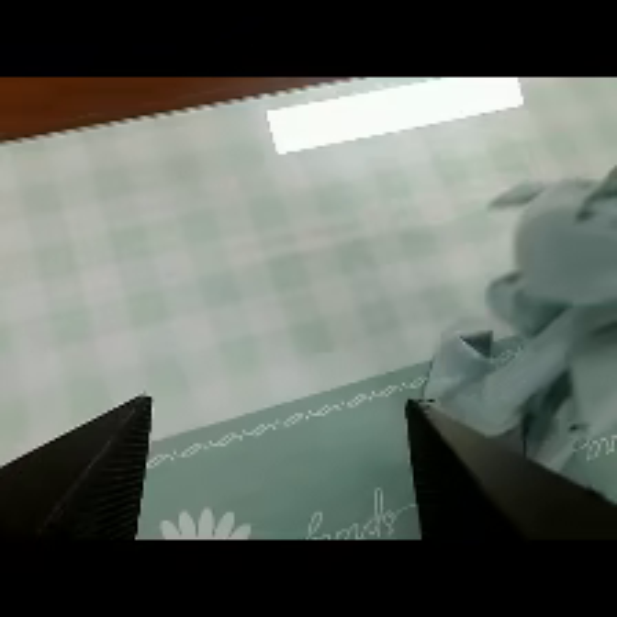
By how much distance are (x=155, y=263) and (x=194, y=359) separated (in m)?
0.11

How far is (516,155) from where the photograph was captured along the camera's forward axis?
0.80 m

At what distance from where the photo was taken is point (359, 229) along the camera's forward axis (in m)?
0.74

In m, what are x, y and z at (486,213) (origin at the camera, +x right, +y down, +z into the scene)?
(0.230, -0.122, 0.767)

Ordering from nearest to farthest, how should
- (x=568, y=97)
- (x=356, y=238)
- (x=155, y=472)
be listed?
(x=155, y=472), (x=356, y=238), (x=568, y=97)

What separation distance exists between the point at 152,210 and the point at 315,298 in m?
0.20

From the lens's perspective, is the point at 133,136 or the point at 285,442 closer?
the point at 285,442

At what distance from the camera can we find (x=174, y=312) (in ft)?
2.22

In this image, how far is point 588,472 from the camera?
67.3 cm

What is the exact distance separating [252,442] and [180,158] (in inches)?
12.88

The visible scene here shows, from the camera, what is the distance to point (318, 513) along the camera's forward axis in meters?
0.62

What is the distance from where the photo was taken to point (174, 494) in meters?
0.61

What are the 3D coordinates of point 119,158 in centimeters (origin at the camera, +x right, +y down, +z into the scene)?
(-18.5, -17.8, 73.1)

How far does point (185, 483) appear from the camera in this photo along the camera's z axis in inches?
24.37

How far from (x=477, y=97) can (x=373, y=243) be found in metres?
0.26

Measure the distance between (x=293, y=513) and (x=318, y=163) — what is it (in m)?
0.39

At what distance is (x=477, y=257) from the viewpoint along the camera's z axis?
0.74 meters

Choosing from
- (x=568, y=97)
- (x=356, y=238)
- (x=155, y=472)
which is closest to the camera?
(x=155, y=472)

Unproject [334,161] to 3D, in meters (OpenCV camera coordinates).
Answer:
(0.055, -0.183, 0.766)

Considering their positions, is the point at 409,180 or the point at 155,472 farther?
the point at 409,180

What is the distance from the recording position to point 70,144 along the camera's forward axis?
73.0 cm

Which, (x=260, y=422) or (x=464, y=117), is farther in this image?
(x=464, y=117)

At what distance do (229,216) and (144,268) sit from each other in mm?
110
